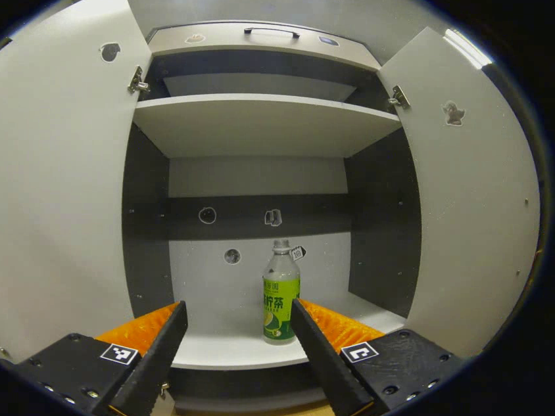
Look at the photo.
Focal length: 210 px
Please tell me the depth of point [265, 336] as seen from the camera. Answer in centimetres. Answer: Around 31.7 centimetres
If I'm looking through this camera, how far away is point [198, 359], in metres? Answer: Around 0.234 metres
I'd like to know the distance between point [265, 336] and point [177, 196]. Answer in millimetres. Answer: Around 397 millimetres
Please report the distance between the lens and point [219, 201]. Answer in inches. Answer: Around 19.3 inches
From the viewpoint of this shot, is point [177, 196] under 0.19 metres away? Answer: No
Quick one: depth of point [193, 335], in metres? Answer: Around 0.315 metres
